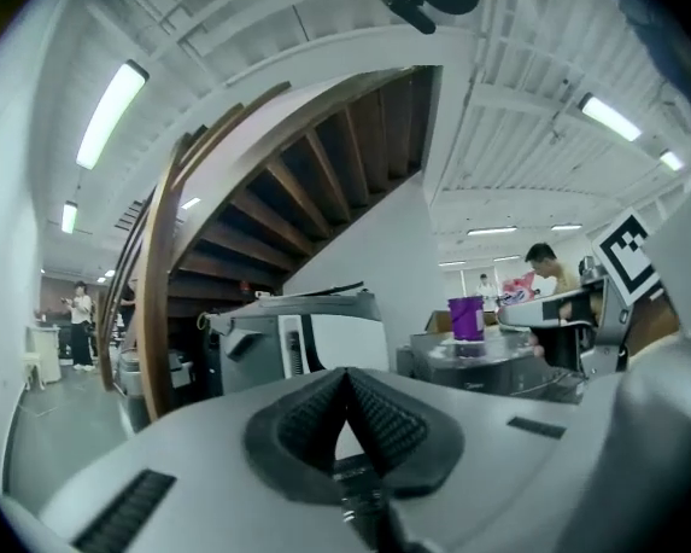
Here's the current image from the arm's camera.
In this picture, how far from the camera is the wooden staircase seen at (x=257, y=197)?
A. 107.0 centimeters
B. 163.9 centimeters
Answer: A
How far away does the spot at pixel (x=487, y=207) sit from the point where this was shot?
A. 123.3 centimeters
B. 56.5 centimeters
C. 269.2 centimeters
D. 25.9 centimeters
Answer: C
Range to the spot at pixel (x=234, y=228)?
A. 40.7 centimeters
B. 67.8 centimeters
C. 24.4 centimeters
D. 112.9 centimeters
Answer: D
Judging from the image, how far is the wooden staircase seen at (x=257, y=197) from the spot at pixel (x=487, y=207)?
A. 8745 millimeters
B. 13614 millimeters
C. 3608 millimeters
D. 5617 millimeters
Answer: C
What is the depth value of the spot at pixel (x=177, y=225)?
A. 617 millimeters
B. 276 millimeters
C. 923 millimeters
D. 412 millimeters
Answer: C
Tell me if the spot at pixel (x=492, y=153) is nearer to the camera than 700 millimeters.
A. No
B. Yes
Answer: A
